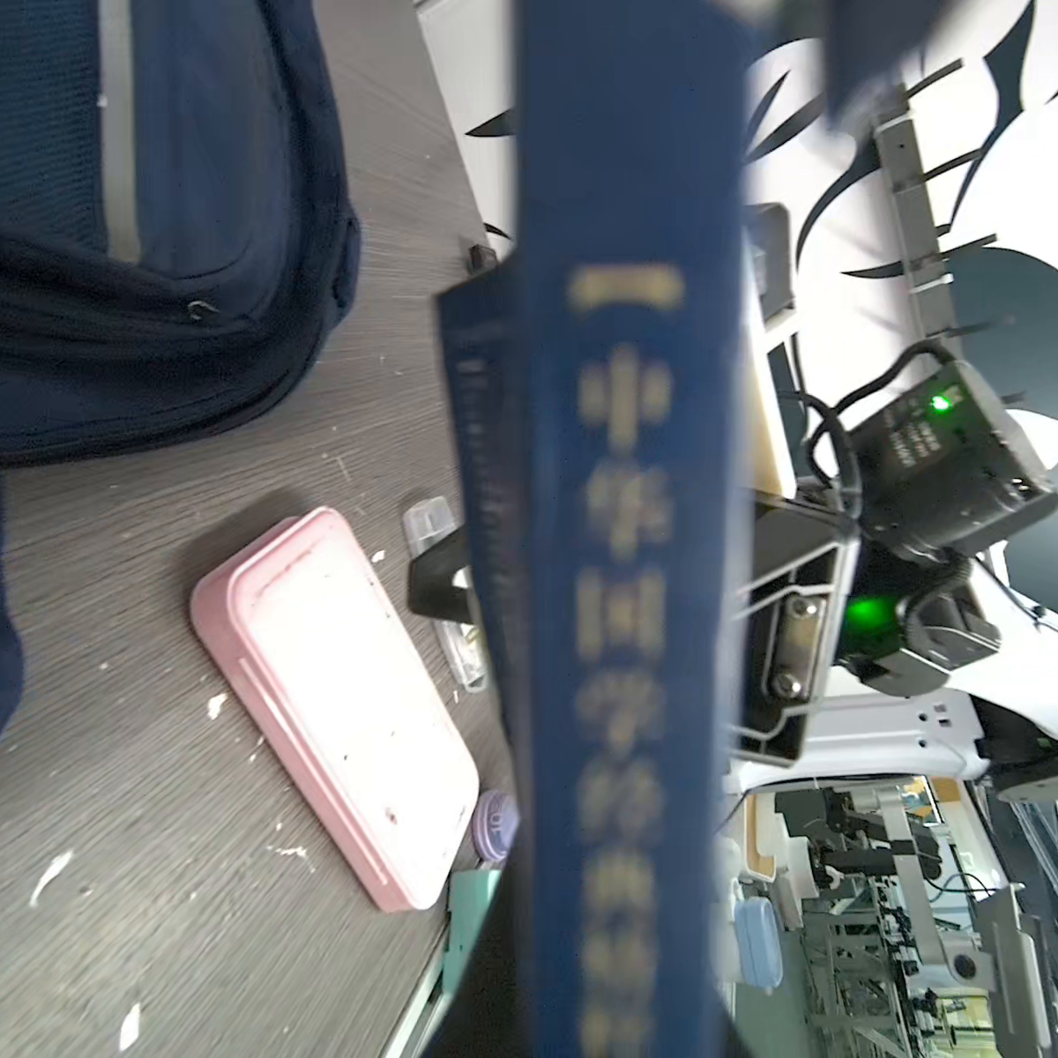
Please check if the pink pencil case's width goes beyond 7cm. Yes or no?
Yes.
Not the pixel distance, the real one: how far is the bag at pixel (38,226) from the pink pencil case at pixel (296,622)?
16.9cm.
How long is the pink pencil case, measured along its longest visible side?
20.3cm.
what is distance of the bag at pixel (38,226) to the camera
18.3cm.
